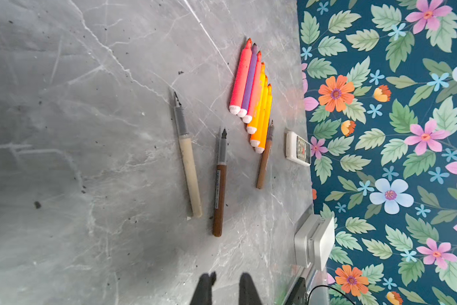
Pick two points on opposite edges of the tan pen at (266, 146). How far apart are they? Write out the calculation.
Physical size ≈ 12.5 cm
Opposite edges: (259, 188), (272, 120)
Size in pixels = sqrt((272 - 259)^2 + (188 - 120)^2) = 69 px
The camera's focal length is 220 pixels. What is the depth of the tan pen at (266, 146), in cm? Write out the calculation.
Depth = focal length * physical size / size in pixels = 220 * 12.5 / 69 = 39.9 cm
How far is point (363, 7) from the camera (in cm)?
53.1
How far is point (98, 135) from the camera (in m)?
0.166
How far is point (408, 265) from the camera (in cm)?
57.8
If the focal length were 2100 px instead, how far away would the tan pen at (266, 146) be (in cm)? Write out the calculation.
Depth = focal length * physical size / size in pixels = 2100 * 12.5 / 69 = 380.4 cm
